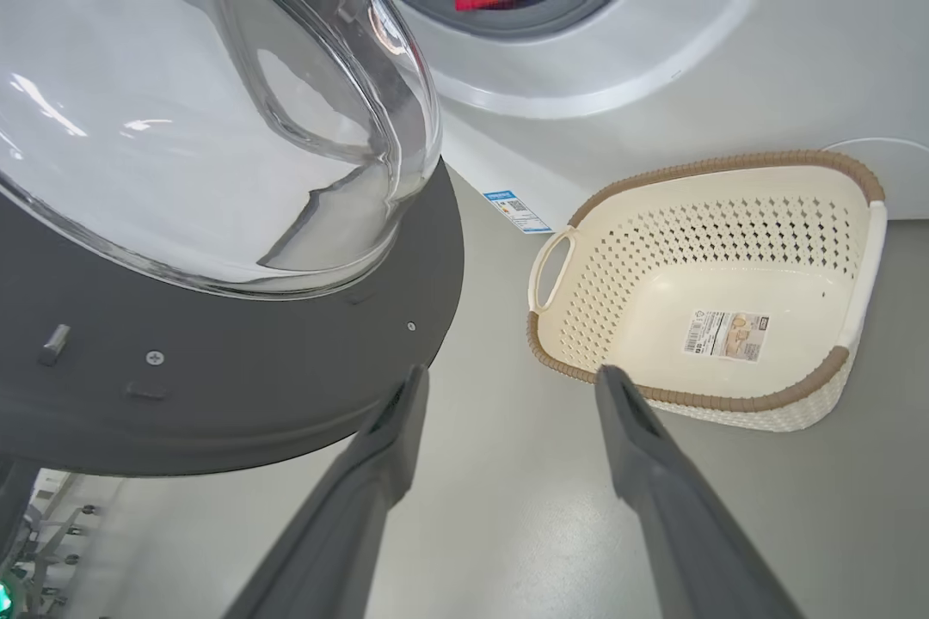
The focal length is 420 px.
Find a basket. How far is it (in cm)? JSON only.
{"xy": [710, 293], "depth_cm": 50.4}
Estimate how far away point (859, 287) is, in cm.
26.2
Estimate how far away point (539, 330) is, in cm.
47.1
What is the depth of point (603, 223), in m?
0.51
